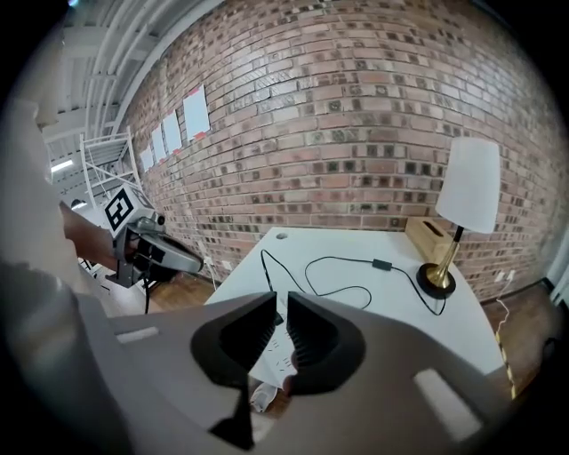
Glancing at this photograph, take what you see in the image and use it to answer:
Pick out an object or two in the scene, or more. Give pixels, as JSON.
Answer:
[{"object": "wooden box", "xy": [430, 235]}, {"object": "white shade", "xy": [472, 182]}, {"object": "white power strip", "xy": [278, 354]}]

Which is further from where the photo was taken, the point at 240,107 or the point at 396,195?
the point at 240,107

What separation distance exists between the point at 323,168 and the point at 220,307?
1.893ft

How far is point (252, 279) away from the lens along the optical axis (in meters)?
0.408

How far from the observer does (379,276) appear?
13.10 inches

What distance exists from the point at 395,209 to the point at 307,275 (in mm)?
481

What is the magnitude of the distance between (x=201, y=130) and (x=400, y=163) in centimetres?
101.3

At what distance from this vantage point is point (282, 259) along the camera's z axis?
485mm

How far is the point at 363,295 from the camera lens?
294 mm

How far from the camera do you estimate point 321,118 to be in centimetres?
43.8

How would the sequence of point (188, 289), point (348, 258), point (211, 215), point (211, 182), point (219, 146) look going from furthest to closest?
point (188, 289), point (211, 215), point (211, 182), point (219, 146), point (348, 258)

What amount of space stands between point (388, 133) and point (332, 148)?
23.7 centimetres

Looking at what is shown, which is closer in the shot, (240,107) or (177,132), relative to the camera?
(240,107)

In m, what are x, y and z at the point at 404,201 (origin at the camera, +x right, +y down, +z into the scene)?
(0.518, -0.103, 0.456)

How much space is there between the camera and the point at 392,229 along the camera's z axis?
20.58 inches

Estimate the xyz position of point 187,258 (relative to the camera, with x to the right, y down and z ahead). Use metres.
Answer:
(-0.146, 0.051, 0.177)

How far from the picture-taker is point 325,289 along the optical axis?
0.337 metres

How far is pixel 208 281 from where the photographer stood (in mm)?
1386
